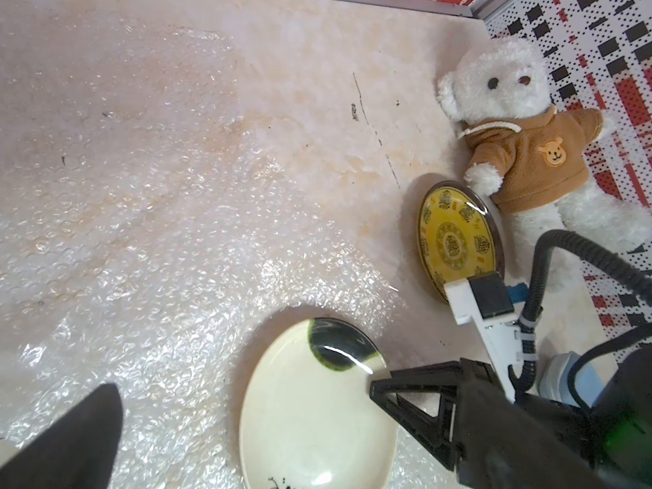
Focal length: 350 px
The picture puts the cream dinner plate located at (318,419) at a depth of 299 millimeters.
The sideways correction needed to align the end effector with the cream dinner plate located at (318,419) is 24 millimeters to the right.
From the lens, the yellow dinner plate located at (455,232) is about 442 millimeters away.
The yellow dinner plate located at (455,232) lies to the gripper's right.
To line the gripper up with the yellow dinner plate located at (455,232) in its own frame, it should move 207 millimeters to the right and 142 millimeters down.
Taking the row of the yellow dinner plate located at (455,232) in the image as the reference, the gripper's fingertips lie below it.
